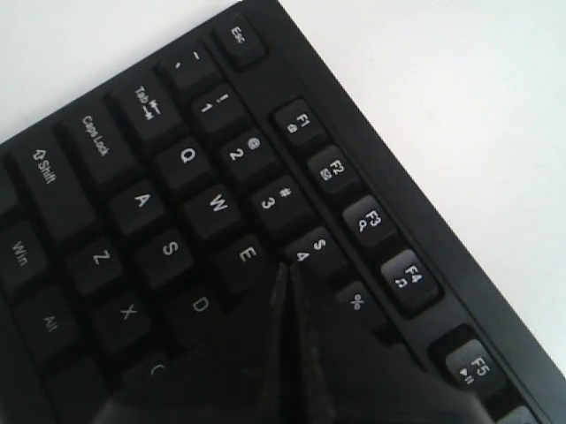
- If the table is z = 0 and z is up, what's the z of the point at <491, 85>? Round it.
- approximately 0.00 meters
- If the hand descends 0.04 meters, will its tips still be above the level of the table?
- nope
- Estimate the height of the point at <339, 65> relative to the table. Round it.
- approximately 0.00 meters
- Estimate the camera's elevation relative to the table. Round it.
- approximately 0.15 meters
